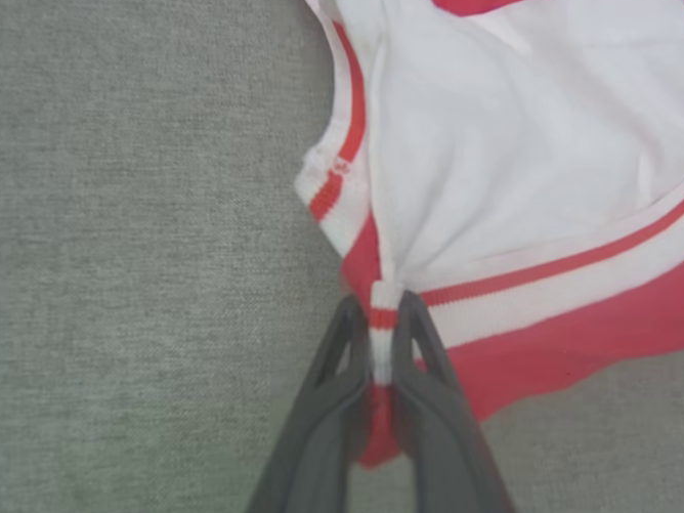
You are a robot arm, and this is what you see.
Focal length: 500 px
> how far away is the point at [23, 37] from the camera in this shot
Roughly 177 millimetres.
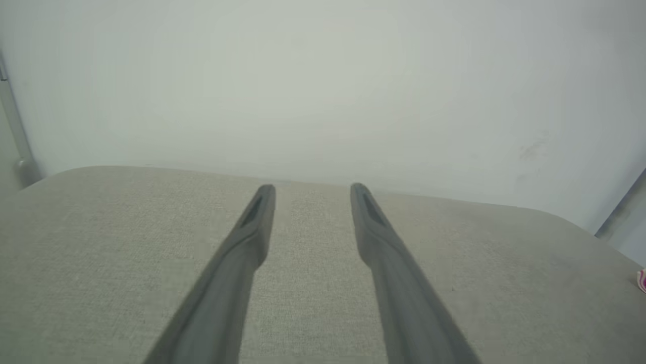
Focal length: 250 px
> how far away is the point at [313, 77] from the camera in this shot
Roughly 583 millimetres.
